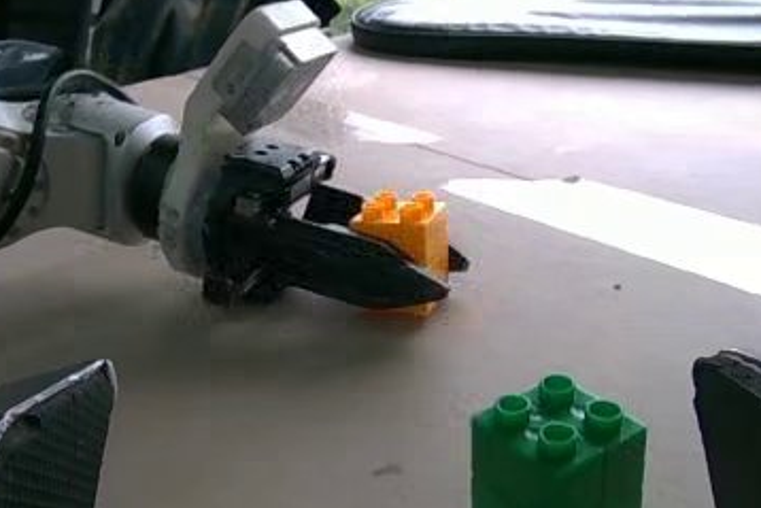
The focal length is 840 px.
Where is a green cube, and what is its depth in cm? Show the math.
Location: (560, 479)
Endpoints: (470, 481), (643, 481)
Size in pixels = 643 − 470 = 173 px
Real size ≈ 4.3 cm
Depth = focal length × real size / size in pixels = 840 × 4.3 / 173 = 20.9 cm
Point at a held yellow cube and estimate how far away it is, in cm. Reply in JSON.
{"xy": [404, 234], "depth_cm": 33.1}
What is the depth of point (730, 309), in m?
0.318
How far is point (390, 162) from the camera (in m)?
0.497
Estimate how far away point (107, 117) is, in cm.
35.6
